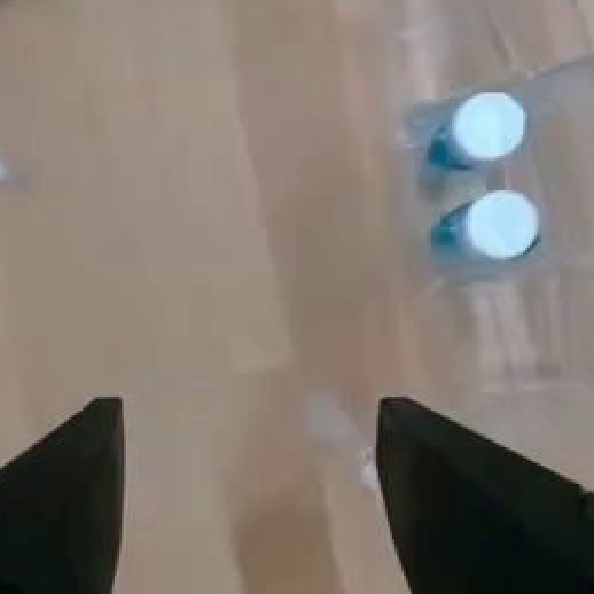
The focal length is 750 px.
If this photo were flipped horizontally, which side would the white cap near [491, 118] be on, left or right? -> Left
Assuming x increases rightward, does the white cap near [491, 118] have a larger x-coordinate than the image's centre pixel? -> Yes
